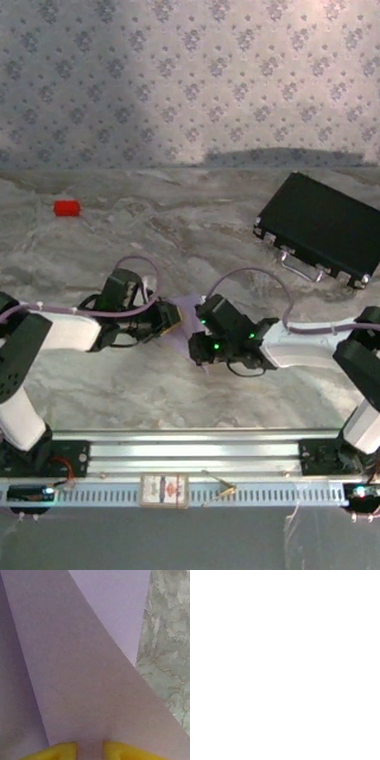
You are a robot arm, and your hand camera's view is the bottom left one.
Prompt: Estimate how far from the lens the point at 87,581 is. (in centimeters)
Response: 11 centimeters

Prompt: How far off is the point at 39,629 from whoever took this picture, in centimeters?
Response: 8 centimeters

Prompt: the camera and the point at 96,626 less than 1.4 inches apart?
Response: no

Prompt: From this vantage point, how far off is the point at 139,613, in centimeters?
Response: 14 centimeters

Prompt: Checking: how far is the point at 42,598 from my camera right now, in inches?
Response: 3 inches

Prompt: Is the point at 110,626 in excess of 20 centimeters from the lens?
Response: no

